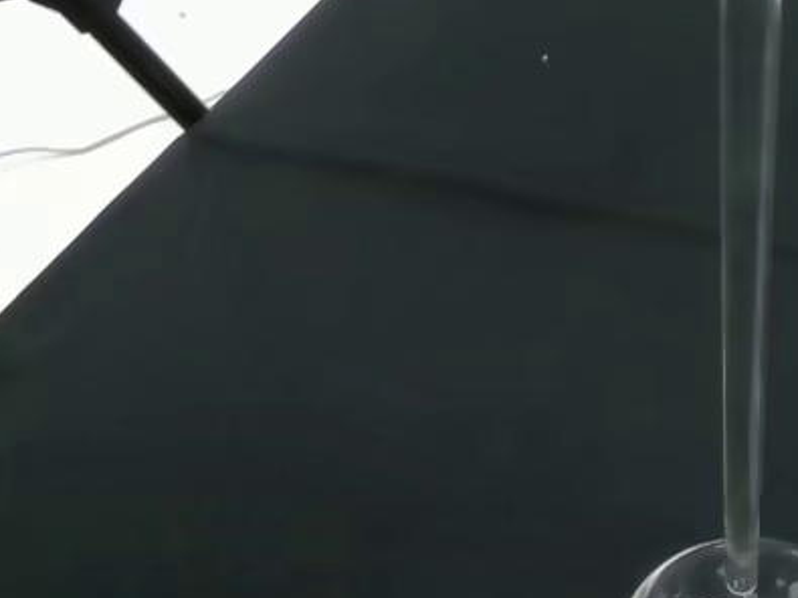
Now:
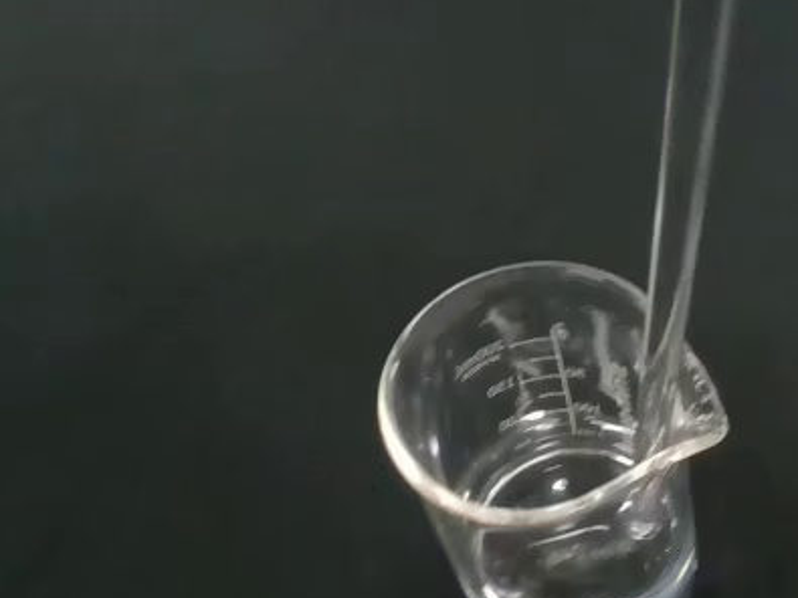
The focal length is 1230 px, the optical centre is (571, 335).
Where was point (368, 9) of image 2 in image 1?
[528, 276]
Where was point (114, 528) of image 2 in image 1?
out of view
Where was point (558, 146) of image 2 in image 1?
[705, 408]
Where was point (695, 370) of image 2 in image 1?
out of view
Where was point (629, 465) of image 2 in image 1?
out of view
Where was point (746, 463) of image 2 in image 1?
out of view
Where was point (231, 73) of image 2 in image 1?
[408, 328]
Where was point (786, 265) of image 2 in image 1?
out of view
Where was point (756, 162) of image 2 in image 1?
out of view
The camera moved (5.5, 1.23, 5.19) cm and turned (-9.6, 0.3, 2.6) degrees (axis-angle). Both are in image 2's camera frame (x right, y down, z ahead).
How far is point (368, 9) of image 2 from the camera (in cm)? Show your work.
Same point in image 1: (528, 276)
Lens distortion: small
Corrected for the turn = (528, 276) rotated by (9.6, -0.3, -2.6) degrees = (513, 68)
Disparity in x = 513 - 368 = 145 px
Pixels from centre = 513 - 571 = -58 px
Depth = (focal length * move right - pixels from centre * move ahead) / disparity = (1230 * 5.5 - (-58) * 5.19) / 145 = (6765 - (-301.02)) / 145 = 7066.02 / 145 = 48.7 cm
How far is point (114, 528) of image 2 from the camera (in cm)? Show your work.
Same point in image 1: out of view, so can't triangulate
Estimated depth: about 36.7 cm
